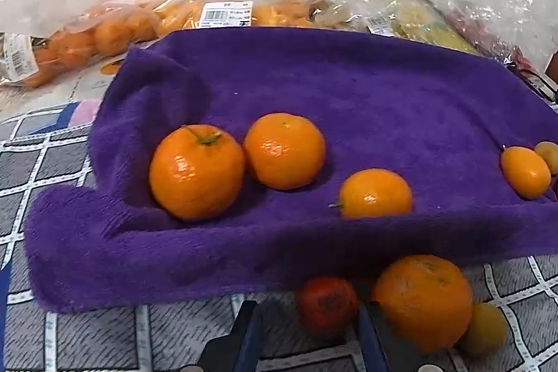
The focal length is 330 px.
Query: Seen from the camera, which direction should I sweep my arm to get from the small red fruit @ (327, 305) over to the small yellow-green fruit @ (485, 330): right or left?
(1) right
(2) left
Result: (1) right
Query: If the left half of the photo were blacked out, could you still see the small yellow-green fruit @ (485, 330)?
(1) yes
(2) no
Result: (1) yes
